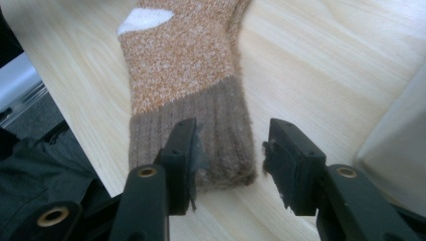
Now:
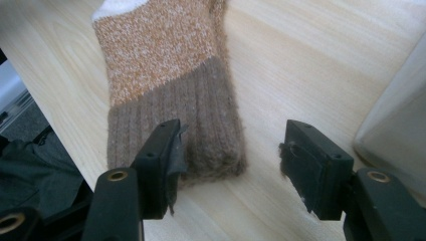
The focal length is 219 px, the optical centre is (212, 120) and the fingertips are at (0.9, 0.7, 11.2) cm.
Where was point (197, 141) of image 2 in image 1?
[215, 152]
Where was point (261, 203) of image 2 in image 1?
[266, 211]
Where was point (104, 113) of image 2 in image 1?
[123, 119]
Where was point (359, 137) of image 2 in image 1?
[359, 156]
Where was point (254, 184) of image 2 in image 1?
[261, 193]
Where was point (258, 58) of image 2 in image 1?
[269, 77]
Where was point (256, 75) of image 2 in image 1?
[267, 93]
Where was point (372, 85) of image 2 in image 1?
[372, 109]
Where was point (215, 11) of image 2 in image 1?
[231, 31]
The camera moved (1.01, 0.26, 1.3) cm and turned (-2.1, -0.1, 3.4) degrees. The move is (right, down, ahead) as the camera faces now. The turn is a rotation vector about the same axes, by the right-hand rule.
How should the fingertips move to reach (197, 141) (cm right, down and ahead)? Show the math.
Same point in image 1: (215, 152)
Lens distortion: small
With the camera's turn undone = (215, 152) rotated by (2.1, 0.1, -3.4) degrees = (217, 144)
Parallax in x = 217 - 197 = 20 px
Pixels from centre = 217 - 212 = 5 px
Depth = (focal length · move right - pixels from centre · move ahead) / parallax = (219 · 1.01 - 5 · 1.3) / 20 = (221.19 - 6.5) / 20 = 214.69 / 20 = 10.7 cm
Right of the camera = (x - centre x) · depth / focal length = (197 - 212) · 10.7 / 219 = -0.7 cm
Down from the camera = (y - centre y) · depth / focal length = (141 - 120) · 10.7 / 219 = 1.0 cm
From the fingertips = (right, down, depth) - fingertips = (-0.7, 1.0, 10.7) - (0.9, 0.7, 11.2) = (-1.6, 0.3, -0.5) cm
Is that point where the fingertips would close? yes
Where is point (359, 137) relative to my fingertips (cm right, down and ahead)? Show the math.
Same point in image 1: (359, 156)
Lens distortion: small
With the camera's turn undone = (359, 156) rotated by (2.1, 0.1, -3.4) degrees = (361, 139)
Parallax in x = 361 - 359 = 2 px, too small to triangulate
Depth by eye ≈ 12.3 cm
Right of the camera = (x - centre x) · depth / focal length = (359 - 212) · 12.3 / 219 = 8.3 cm
Down from the camera = (y - centre y) · depth / focal length = (137 - 120) · 12.3 / 219 = 1.0 cm
From the fingertips = (right, down, depth) - fingertips = (8.3, 1.0, 12.3) - (0.9, 0.7, 11.2) = (7.4, 0.3, 1.1) cm
Is that point where the fingertips would close? no
